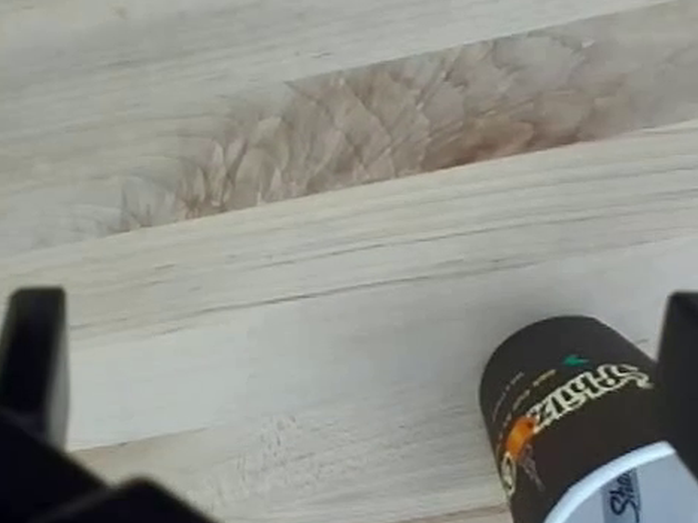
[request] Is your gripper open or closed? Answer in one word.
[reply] Open
[request] distance between the spot at (563, 407) and the spot at (594, 181) (centimetres)?
[reply] 8.7cm.
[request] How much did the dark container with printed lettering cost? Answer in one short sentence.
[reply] I can't tell its price from the photo.
[request] dist the spot at (42, 404) to the spot at (236, 353) (centimetres)?
[reply] 28.8cm.
[request] Camera-to-spot at (560, 72) range (centimetres)?
[reply] 38.7cm.
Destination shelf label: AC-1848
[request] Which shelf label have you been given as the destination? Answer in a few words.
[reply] Shelf label AC-1848
[request] How far from the camera would you say the spot at (594, 181) is (centimetres)?
[reply] 40.5cm.
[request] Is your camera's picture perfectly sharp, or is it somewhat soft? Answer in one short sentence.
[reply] The picture is somewhat soft, with the gripper fingers looking blurry.
